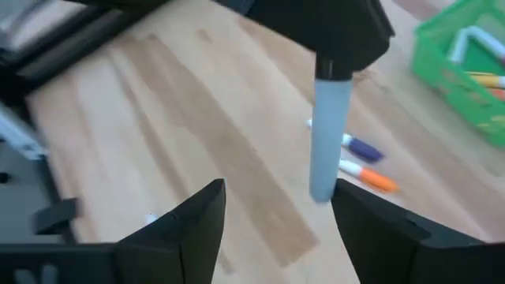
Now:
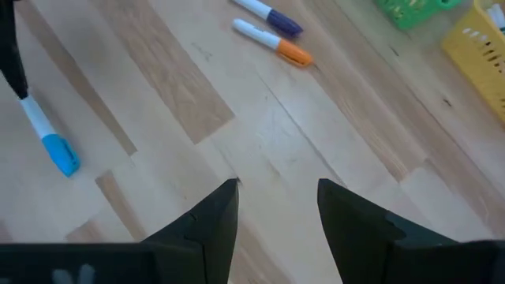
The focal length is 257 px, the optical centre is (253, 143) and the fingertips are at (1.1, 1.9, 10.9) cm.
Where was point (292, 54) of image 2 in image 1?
[375, 181]
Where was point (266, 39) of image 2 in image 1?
[348, 167]
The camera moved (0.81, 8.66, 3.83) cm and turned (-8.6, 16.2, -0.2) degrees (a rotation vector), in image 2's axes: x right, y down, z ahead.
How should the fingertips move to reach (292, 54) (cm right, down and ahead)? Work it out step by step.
Match in image 1: (375, 181)
Lens distortion: small
Without the rotation = (375, 181) rotated by (8.6, -16.2, 0.2) degrees = (294, 141)
Parallax in y = 141 - 54 = 87 px
Pixels from centre = 141 - 143 = -2 px
Depth = (focal length · move down - pixels from centre · move ahead) / parallax = (257 · 8.66 - (-2) · 3.83) / 87 = (2225.62 - (-7.66)) / 87 = 2233.28 / 87 = 25.7 cm
Right of the camera = (x - centre x) · depth / focal length = (292 - 253) · 25.7 / 257 = 3.9 cm
Down from the camera = (y - centre y) · depth / focal length = (54 - 143) · 25.7 / 257 = -8.9 cm
Offset = (right, down, depth) - fingertips = (3.9, -8.9, 25.7) - (1.1, 1.9, 10.9) = (2.8, -10.8, 14.8) cm
Between the fingers? no
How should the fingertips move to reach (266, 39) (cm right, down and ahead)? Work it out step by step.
Match in image 1: (348, 167)
Lens distortion: small
Without the rotation = (348, 167) rotated by (8.6, -16.2, 0.2) degrees = (271, 128)
Parallax in y = 128 - 39 = 89 px
Pixels from centre = 128 - 143 = -15 px
Depth = (focal length · move down - pixels from centre · move ahead) / parallax = (257 · 8.66 - (-15) · 3.83) / 89 = (2225.62 - (-57.45)) / 89 = 2283.07 / 89 = 25.7 cm
Right of the camera = (x - centre x) · depth / focal length = (266 - 253) · 25.7 / 257 = 1.3 cm
Down from the camera = (y - centre y) · depth / focal length = (39 - 143) · 25.7 / 257 = -10.4 cm
Offset = (right, down, depth) - fingertips = (1.3, -10.4, 25.7) - (1.1, 1.9, 10.9) = (0.2, -12.3, 14.8) cm
Between the fingers? no
